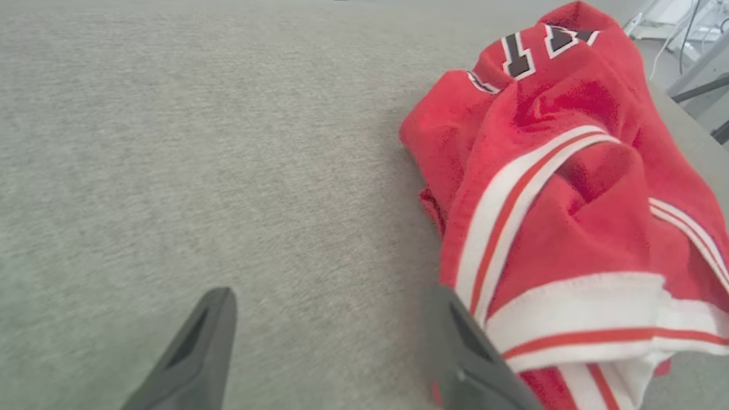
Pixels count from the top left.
> depth of the spot at x=487, y=218
Use inches.
6
> What distance separates the spot at x=585, y=293 from the camera, in inches?
5
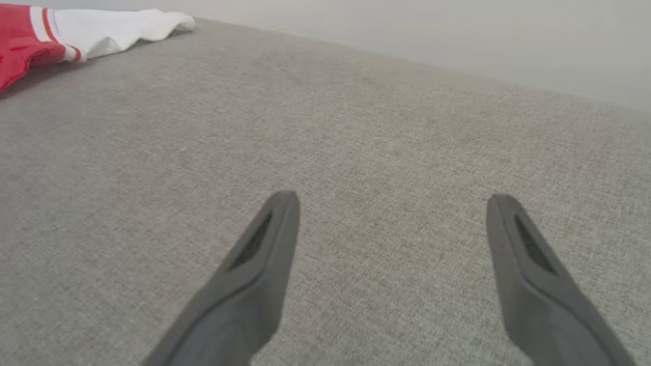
> depth of the spot at x=517, y=241
Use inches.
4
> What distance separates the spot at x=453, y=281 from the camera, in inches?
7
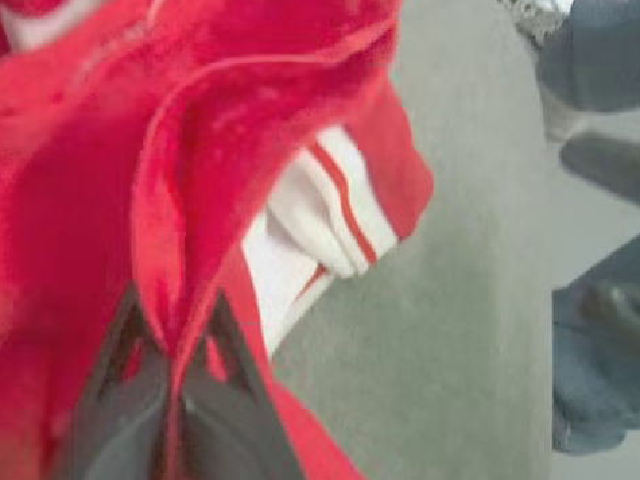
> depth of the spot at x=414, y=333
Use inches.
10
> What distance separates the spot at x=437, y=30 from the camera, in inches?
14
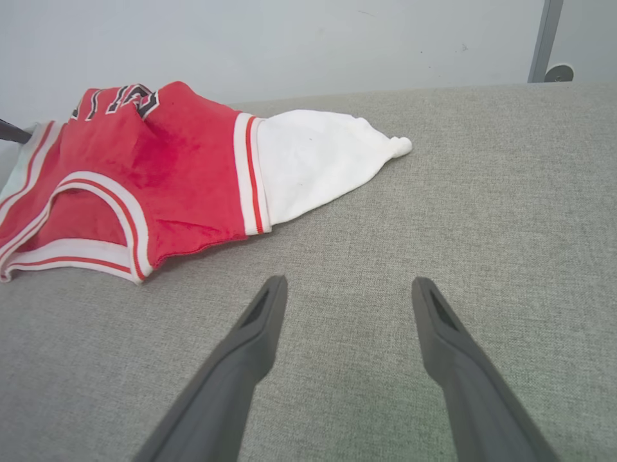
> depth of the metal pole seen at x=541, y=39
Use inches.
17
> What distance separates the garment seen at x=146, y=160 from the camera, in inches?
10
